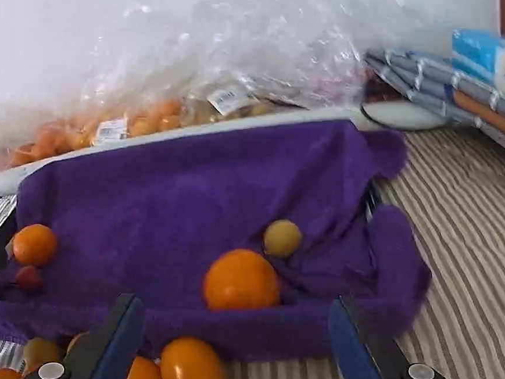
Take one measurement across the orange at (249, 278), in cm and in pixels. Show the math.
Real span ≈ 3.9 cm
Opposite edges: (204, 281), (277, 277)
Span in pixels = sqrt((277 - 204)^2 + (281 - 277)^2) = 73 px
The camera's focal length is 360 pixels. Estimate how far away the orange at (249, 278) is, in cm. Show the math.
Distance = focal length * real span / span in pixels = 360 * 3.9 / 73 = 19.2 cm
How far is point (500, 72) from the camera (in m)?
0.28
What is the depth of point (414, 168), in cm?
29.1
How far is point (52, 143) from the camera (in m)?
0.47
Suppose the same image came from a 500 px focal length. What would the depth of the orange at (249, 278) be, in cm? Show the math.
Distance = focal length * real span / span in pixels = 500 * 3.9 / 73 = 26.7 cm
